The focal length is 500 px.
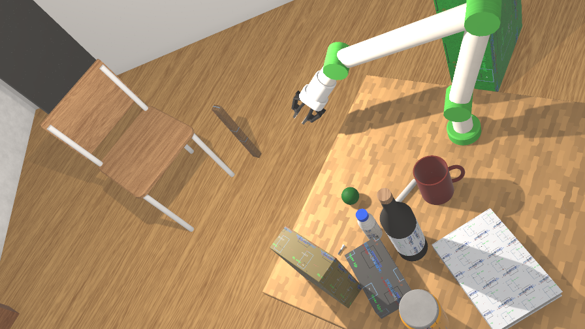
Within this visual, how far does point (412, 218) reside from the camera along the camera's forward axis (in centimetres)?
110.5

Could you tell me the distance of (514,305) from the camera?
1.083m

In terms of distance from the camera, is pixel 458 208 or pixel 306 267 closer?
pixel 306 267

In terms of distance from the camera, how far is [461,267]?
1.167m

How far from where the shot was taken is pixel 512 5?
2326 millimetres

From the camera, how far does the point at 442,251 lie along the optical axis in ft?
3.942

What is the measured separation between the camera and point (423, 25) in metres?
1.068

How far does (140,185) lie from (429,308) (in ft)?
5.742

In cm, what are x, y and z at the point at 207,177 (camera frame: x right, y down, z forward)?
(-49.9, 7.5, 293.0)

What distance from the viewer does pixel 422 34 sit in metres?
1.073

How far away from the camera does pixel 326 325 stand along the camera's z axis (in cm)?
221.4

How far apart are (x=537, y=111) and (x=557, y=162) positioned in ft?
0.529

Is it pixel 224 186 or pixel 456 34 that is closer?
pixel 456 34

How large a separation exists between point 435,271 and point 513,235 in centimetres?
19.9

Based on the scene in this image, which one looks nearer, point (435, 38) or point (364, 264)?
point (435, 38)

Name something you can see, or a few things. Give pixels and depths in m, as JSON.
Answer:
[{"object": "box", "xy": [378, 276], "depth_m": 1.203}, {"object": "mug", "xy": [433, 174], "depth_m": 1.325}, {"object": "ball", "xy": [350, 196], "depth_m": 1.360}]

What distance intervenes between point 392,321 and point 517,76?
1.731m

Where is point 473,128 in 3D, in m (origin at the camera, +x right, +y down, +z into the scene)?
(0.480, -0.094, 1.327)
